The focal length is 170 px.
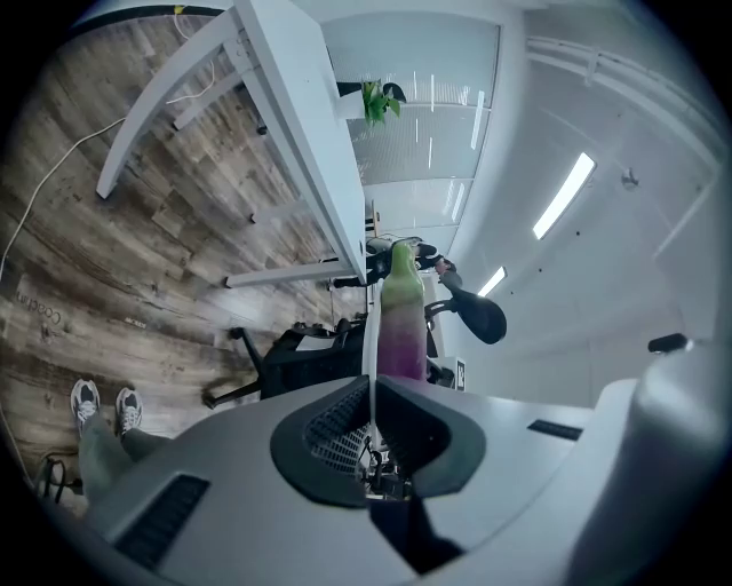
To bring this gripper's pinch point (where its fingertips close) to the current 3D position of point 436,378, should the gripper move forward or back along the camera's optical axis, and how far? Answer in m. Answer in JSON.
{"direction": "forward", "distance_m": 0.141}

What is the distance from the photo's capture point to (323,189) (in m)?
0.334

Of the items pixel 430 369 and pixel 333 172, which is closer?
pixel 430 369

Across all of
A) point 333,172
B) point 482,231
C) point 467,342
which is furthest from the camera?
point 467,342

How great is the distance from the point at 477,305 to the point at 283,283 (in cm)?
135.3

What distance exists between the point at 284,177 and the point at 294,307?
1204 mm

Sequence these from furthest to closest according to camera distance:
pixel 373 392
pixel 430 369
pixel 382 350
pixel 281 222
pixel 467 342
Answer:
pixel 467 342 > pixel 281 222 > pixel 430 369 > pixel 382 350 > pixel 373 392

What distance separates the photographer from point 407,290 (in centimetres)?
12.6

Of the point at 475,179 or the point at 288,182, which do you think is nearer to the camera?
the point at 288,182

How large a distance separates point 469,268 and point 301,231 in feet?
13.401

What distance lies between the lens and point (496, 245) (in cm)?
302.6

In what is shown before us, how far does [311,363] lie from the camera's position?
608 mm

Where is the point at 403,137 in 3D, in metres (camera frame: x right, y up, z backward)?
(0.448, 1.996, -1.756)

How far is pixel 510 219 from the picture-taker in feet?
8.128

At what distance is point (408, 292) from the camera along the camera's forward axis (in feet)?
0.413

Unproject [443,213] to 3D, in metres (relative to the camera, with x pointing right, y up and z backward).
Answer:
(1.408, 1.492, -2.930)

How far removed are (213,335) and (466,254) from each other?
486.6 centimetres

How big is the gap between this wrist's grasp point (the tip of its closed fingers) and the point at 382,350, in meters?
0.017

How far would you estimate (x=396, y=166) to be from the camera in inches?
84.22

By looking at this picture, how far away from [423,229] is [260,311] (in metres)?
3.270

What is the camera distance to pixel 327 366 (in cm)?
59.6

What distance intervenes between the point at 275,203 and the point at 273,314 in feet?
2.948

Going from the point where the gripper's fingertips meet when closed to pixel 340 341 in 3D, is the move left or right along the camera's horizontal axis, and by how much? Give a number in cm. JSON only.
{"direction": "left", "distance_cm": 11.8}

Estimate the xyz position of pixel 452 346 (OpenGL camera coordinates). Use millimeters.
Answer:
(2661, -1703, -5020)

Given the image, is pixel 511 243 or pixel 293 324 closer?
pixel 293 324

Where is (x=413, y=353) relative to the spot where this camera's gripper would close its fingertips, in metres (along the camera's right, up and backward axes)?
(0.026, 0.007, -0.014)

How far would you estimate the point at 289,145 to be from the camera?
9.65 inches
